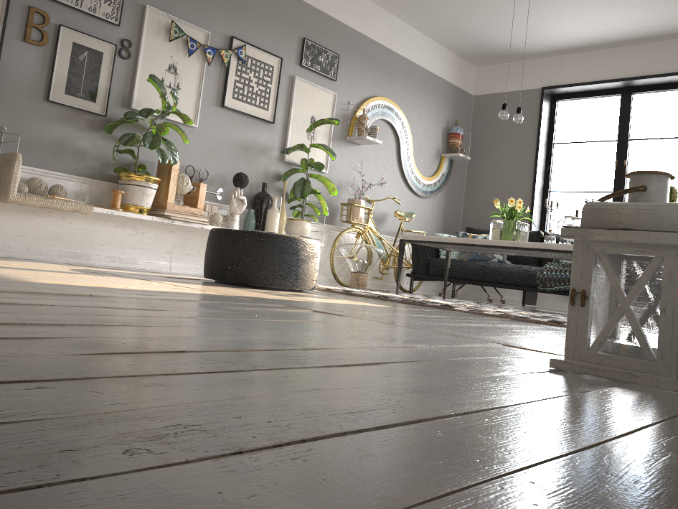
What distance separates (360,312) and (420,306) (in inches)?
56.2

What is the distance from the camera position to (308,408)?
2.43ft

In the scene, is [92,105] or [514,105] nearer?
[92,105]

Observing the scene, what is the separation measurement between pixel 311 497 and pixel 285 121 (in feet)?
18.0

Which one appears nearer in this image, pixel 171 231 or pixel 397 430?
pixel 397 430

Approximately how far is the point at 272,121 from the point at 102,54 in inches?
64.0

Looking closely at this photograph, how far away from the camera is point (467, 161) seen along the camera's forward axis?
26.7 ft

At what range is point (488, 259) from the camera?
20.6ft

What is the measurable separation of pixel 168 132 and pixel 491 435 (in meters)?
4.55

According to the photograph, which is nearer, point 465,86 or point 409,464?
point 409,464

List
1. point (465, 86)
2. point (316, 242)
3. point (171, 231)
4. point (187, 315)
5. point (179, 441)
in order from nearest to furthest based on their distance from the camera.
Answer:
point (179, 441), point (187, 315), point (316, 242), point (171, 231), point (465, 86)

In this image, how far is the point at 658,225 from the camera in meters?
1.36

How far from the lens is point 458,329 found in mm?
2367

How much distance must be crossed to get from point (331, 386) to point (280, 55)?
515 centimetres

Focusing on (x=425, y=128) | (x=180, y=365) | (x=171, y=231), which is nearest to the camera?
(x=180, y=365)

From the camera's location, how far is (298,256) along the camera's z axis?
3.85 meters

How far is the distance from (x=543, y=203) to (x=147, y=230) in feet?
15.9

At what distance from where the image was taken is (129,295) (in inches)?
84.0

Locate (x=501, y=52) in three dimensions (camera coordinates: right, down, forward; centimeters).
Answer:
(196, -244, 752)

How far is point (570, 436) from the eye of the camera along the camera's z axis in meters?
0.77

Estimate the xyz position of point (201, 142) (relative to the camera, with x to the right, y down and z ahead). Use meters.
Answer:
(-1.11, -0.91, 5.10)

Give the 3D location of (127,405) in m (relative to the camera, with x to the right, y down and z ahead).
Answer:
(-0.22, 0.16, 0.68)

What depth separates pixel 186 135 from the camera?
4547 millimetres
